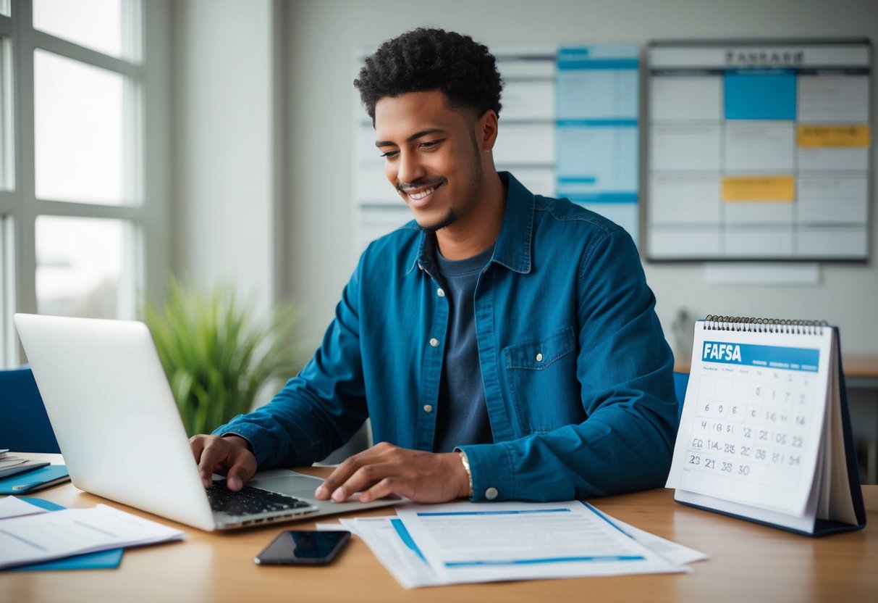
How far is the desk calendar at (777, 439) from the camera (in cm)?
99.7
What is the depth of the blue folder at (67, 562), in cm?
88.0
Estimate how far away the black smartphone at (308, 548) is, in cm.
89.9
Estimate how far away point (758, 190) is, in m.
3.311
